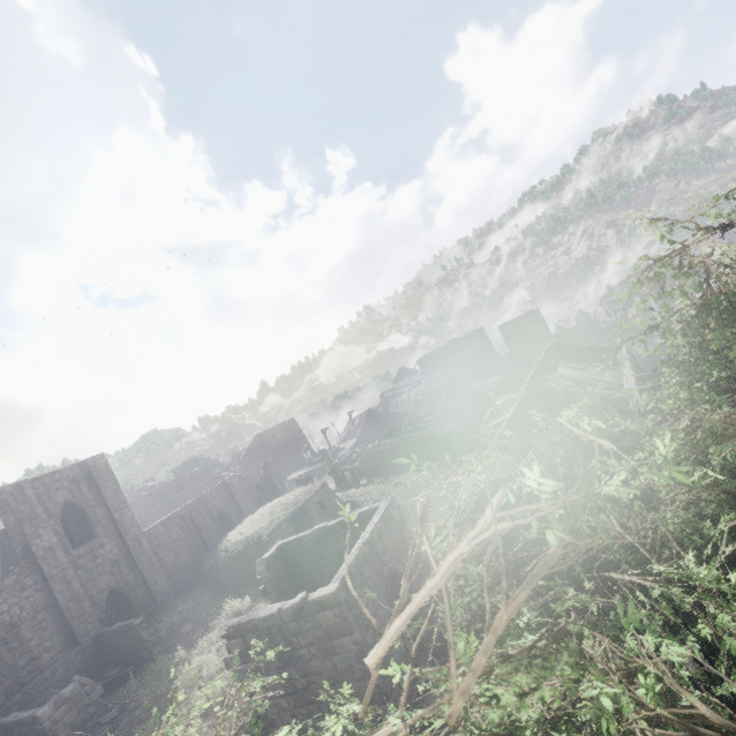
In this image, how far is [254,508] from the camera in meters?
39.4

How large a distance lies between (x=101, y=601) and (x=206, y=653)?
27.5 ft

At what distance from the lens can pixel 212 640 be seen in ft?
76.6

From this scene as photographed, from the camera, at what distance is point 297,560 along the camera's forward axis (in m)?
18.7

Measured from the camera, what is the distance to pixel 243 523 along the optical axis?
31.6 metres

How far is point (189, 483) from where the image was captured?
6011cm

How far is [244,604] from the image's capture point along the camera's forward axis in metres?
25.8

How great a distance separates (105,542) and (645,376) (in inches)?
1393

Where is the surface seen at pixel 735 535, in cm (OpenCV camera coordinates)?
(291, 134, 327)

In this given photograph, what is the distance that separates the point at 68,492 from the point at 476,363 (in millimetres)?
57441

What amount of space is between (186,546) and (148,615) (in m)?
5.05

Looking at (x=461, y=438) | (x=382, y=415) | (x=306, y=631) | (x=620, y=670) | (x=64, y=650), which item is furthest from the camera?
(x=382, y=415)

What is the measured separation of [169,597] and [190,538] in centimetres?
445

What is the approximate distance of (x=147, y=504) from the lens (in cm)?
5966

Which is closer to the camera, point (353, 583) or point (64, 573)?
point (353, 583)

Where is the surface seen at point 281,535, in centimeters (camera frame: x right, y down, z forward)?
(-567, 1124, 2900)

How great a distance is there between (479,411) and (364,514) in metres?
24.5

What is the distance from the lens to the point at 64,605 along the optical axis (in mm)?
24330

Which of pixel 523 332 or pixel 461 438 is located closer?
pixel 461 438

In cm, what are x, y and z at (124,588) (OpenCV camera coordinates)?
(-1497, 1374, 2753)

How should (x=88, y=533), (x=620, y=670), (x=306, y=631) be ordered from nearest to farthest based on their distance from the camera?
(x=620, y=670)
(x=306, y=631)
(x=88, y=533)

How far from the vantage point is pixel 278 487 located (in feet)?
141

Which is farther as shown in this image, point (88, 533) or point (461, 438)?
point (461, 438)
